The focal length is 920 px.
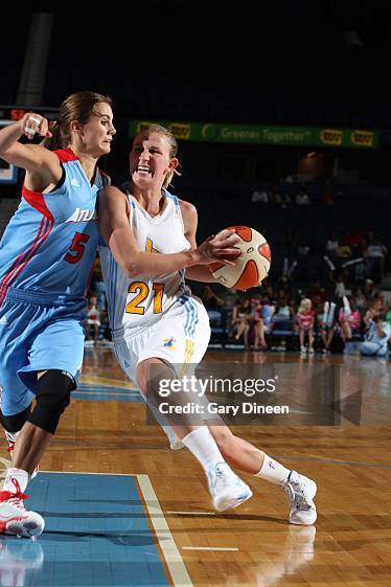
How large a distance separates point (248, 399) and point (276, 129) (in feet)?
66.7

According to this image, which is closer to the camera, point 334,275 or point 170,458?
point 170,458

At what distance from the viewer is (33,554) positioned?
3.83 m

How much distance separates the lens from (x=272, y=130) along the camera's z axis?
30.1 meters

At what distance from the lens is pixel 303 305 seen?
20580mm

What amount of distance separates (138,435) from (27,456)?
11.2 ft

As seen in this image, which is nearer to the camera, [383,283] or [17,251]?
[17,251]

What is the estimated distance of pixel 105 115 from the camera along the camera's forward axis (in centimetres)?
428

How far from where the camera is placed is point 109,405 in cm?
952

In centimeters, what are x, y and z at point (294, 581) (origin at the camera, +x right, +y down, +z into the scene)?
(39, 113, 361)

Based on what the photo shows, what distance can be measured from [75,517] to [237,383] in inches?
321

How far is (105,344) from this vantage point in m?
20.3

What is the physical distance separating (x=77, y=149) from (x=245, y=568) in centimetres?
203

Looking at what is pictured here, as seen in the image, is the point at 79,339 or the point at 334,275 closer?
the point at 79,339

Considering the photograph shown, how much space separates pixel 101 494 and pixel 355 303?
58.0ft

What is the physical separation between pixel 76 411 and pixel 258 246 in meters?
5.11

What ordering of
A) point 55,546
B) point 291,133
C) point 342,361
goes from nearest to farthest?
point 55,546 < point 342,361 < point 291,133

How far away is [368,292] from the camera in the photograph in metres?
23.5

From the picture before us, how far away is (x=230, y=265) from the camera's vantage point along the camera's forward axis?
4.19m

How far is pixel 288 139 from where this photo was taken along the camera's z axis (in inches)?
1184

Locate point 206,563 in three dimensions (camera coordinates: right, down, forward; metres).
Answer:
(0.05, 1.12, 3.81)

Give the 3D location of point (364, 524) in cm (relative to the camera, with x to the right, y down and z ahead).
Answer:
(86, 117, 466)

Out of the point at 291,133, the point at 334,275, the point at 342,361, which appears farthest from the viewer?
the point at 291,133
